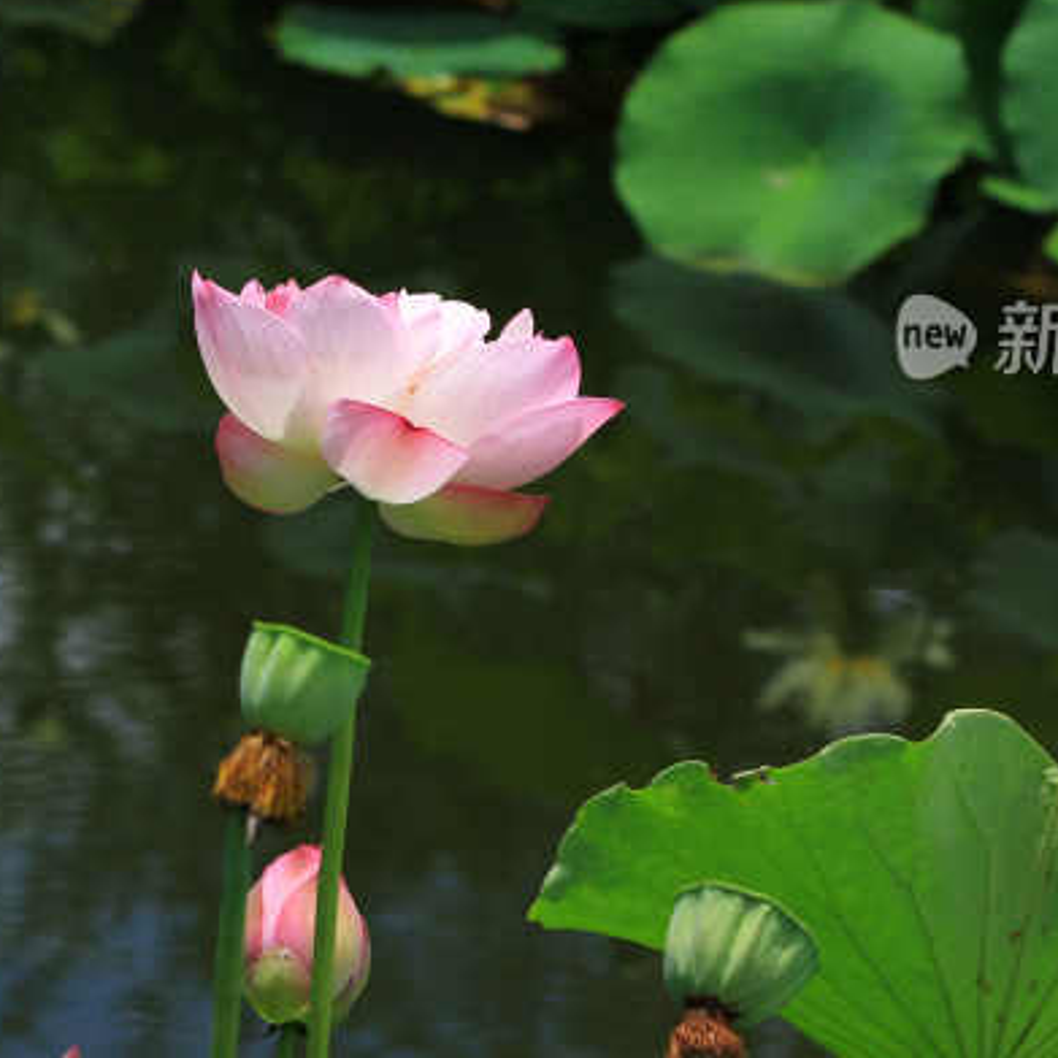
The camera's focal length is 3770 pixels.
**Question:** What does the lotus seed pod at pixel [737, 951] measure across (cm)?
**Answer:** 5.3 cm

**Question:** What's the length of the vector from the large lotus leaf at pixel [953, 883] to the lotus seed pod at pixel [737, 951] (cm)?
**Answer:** 26.9 cm

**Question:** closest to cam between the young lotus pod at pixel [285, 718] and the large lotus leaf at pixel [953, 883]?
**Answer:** the young lotus pod

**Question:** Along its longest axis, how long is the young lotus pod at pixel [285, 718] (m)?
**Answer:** 0.071 m

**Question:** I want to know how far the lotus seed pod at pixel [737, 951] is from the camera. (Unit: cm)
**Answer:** 134.1 cm

